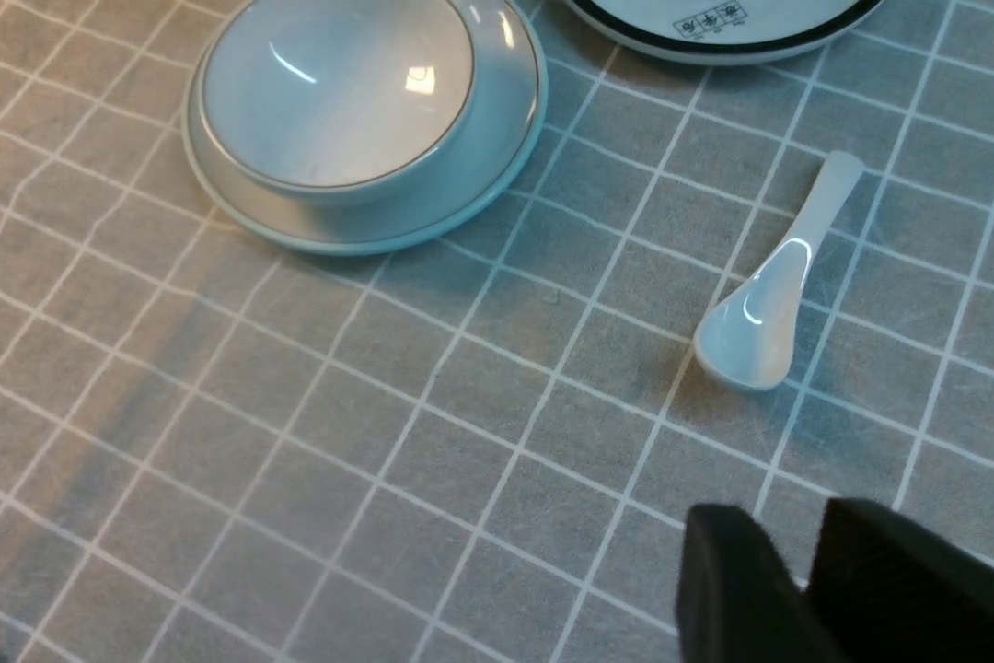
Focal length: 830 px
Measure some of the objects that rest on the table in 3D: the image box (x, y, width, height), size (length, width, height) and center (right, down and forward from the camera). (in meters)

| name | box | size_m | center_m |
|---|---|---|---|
| white ceramic spoon | [694, 151, 170, 240] | [0.134, 0.037, 0.021] | [0.128, -0.029, 0.372] |

